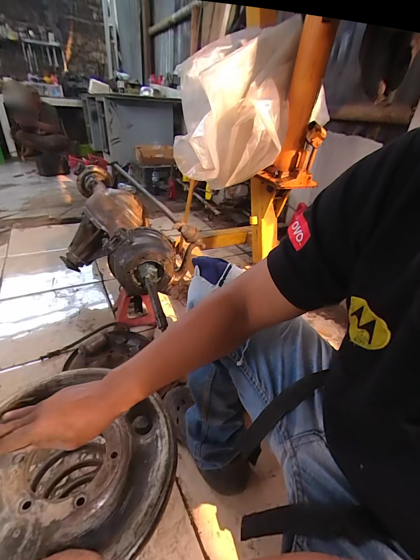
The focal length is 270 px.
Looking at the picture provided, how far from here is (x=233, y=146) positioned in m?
0.73

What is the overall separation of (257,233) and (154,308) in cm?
53.9

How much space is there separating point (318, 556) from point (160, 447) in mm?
223

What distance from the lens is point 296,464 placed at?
34.2 centimetres

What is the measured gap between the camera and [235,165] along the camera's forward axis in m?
0.80

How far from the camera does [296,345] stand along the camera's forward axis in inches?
17.42

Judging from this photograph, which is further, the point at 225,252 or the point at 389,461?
the point at 225,252

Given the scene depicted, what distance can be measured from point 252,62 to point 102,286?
1.02 meters

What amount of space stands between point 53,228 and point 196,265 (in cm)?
157.5

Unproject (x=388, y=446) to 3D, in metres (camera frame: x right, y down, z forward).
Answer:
(0.151, 0.141, 0.232)

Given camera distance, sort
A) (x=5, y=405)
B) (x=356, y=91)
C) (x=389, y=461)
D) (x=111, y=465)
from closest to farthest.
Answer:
(x=389, y=461), (x=111, y=465), (x=5, y=405), (x=356, y=91)

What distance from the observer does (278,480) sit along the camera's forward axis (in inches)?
24.00

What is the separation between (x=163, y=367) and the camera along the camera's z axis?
35.8 cm

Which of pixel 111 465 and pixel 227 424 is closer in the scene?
pixel 111 465

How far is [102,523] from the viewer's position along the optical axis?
1.047 ft

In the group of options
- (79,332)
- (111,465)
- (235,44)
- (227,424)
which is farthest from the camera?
(79,332)

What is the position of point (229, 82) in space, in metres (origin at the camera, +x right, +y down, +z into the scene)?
(0.046, -0.477, 0.663)

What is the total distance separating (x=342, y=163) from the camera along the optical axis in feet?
4.38

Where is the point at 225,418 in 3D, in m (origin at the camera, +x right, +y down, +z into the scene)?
(0.032, 0.283, 0.559)

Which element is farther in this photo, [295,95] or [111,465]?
[295,95]

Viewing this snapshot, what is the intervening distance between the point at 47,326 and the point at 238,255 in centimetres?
101.6

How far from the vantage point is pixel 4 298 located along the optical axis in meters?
1.13

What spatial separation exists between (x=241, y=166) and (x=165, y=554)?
88.6 cm
